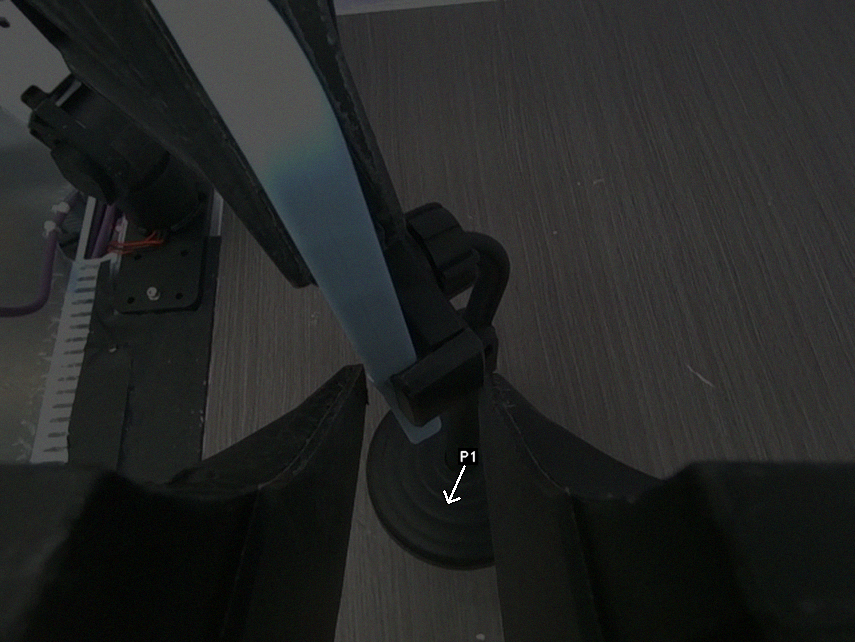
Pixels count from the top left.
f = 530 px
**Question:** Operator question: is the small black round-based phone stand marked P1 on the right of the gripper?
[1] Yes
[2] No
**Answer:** 1

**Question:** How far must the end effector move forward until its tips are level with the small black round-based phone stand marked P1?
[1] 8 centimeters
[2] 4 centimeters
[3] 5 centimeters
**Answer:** 2

